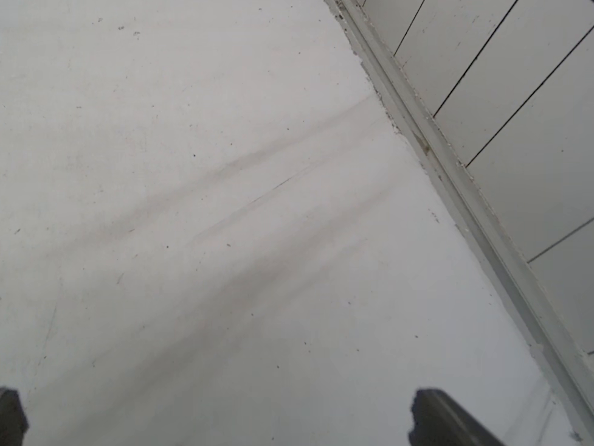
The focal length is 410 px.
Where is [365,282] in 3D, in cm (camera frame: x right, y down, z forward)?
(3.3, 2.8, 23.0)

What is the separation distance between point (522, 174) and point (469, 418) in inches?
10.65

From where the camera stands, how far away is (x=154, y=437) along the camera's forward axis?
16.6 cm

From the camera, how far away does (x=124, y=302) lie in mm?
186

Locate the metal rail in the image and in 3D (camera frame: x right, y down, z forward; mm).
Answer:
(462, 185), at (118, -28, 331)

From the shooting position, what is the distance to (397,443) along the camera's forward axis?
19.5 cm

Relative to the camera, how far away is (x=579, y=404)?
0.871 ft

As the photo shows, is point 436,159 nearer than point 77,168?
No

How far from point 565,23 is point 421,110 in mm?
107

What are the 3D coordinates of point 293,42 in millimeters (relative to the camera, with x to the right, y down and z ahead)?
(-4, -137, 324)

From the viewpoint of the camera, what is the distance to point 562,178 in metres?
0.31

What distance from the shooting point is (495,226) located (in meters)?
0.33

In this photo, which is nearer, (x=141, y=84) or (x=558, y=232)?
(x=141, y=84)

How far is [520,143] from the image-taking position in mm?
327

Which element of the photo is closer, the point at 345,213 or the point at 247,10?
the point at 345,213

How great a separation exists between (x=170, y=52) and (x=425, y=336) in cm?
23.5

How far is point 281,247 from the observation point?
0.741ft

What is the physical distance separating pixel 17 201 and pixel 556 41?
35.1cm
